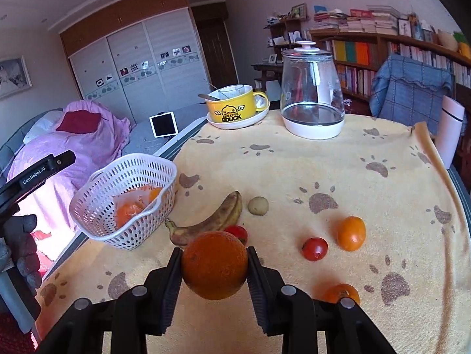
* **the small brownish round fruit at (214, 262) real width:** 0.033 meters.
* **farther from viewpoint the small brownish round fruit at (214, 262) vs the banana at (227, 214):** The banana.
